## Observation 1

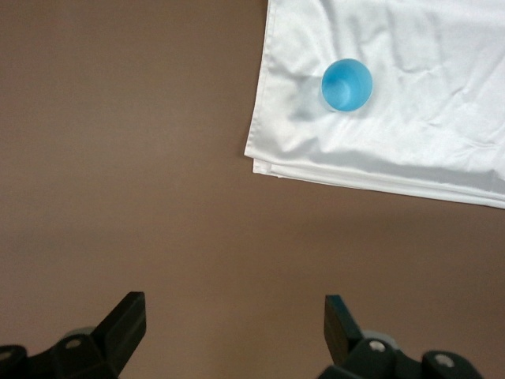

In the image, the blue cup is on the right.
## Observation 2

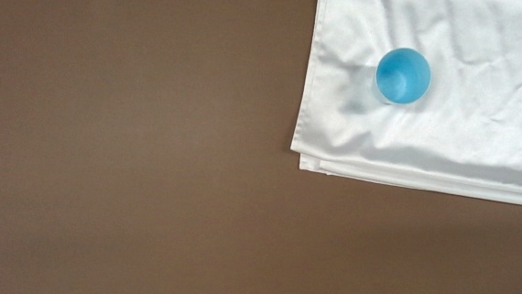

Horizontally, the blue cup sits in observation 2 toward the right.
